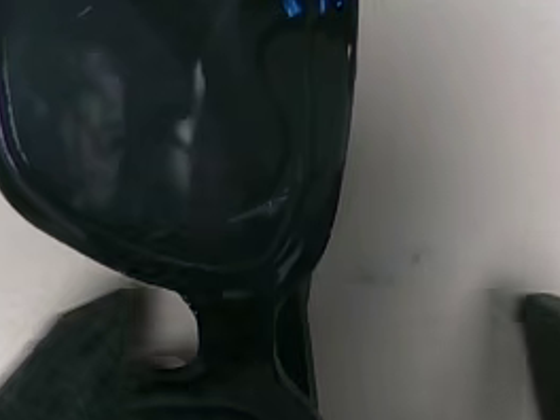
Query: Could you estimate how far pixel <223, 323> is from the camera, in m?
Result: 0.131 m
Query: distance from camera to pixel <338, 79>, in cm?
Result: 12.2 cm
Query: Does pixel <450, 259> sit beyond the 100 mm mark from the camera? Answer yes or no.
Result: yes
